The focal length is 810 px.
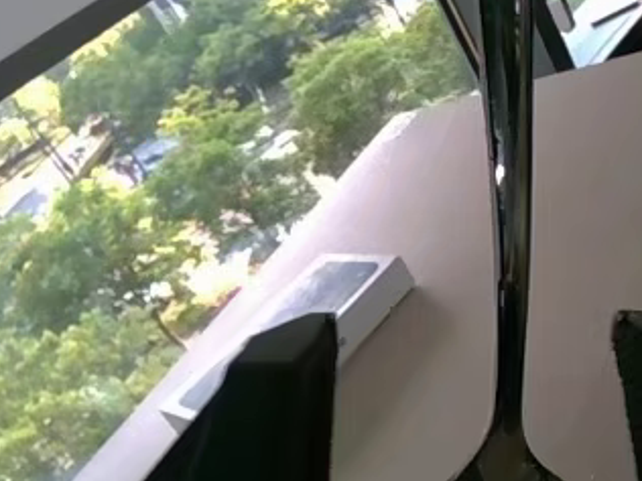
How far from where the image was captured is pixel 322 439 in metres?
0.08

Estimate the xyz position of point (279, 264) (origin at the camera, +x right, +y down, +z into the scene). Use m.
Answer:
(-0.034, 0.021, 0.725)

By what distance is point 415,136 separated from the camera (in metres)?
0.78

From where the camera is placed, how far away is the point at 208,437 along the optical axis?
74mm

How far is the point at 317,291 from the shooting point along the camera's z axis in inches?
21.98

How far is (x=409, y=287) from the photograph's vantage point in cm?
53.3

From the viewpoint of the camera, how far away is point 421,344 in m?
0.47

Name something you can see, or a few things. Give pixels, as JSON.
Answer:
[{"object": "slim shiny silver spoon", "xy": [508, 394]}]

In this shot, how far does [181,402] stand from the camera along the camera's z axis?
1.799ft

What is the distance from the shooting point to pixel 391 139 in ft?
2.65
